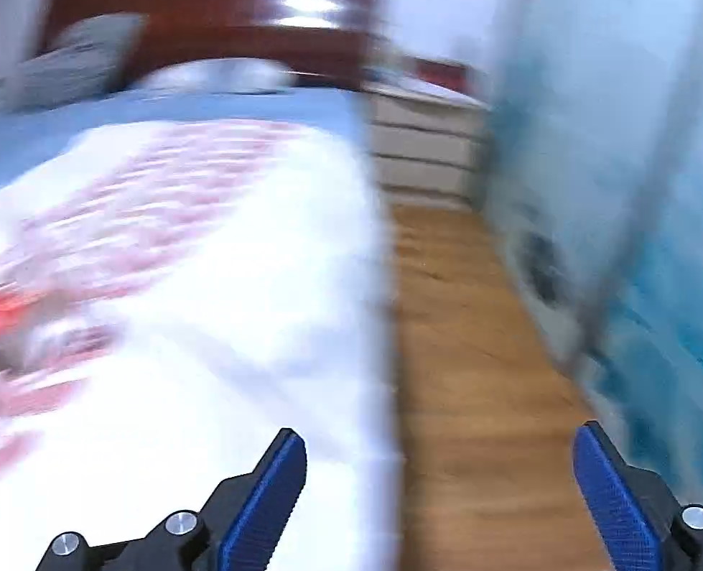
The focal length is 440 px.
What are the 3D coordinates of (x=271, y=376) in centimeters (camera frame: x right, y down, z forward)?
(-5.8, 6.2, 30.3)

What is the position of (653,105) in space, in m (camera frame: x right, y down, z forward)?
(0.674, -0.446, 0.795)

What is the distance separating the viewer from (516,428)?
0.93 meters

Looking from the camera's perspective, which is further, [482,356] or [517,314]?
[517,314]

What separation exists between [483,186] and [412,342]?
1.07 meters

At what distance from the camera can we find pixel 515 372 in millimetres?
1096

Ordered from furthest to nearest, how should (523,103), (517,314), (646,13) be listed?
(523,103) > (517,314) > (646,13)

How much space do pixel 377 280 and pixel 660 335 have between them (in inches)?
25.46

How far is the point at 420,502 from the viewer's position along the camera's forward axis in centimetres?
76.0

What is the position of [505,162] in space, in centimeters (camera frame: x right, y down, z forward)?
(61.9, -52.3, 171.2)

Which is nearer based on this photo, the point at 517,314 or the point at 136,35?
the point at 517,314

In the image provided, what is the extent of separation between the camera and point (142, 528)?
0.20m

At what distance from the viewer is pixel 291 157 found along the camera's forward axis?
842 mm

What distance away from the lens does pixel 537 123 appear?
1.43m

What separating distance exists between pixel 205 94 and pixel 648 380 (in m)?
1.71

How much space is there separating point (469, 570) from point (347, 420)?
1.905 ft

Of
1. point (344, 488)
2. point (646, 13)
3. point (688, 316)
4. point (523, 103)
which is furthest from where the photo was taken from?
point (523, 103)

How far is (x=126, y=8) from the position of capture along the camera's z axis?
163.4 centimetres

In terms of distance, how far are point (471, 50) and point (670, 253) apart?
5.210 ft

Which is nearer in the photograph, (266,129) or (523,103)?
(266,129)

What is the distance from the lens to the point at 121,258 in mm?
510

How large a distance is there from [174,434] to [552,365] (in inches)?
43.58

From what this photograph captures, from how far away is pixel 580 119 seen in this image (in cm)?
113.3
